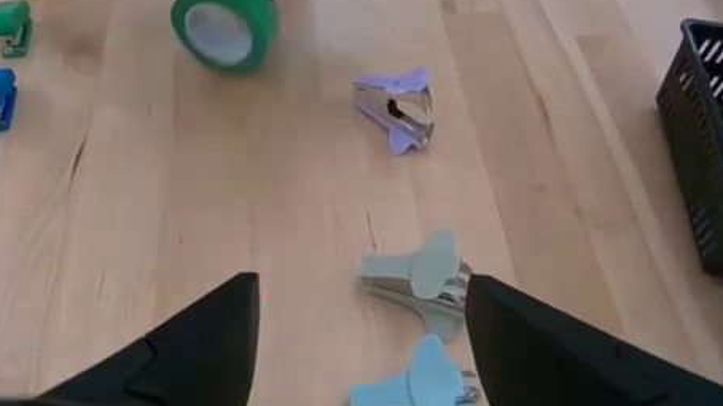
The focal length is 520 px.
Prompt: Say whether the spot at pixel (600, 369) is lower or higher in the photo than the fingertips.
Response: lower

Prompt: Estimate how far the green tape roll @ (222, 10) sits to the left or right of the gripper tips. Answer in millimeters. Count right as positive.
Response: -72

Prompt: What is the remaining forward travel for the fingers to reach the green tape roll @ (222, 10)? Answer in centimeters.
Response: 24.7

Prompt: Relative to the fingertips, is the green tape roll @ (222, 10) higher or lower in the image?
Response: higher

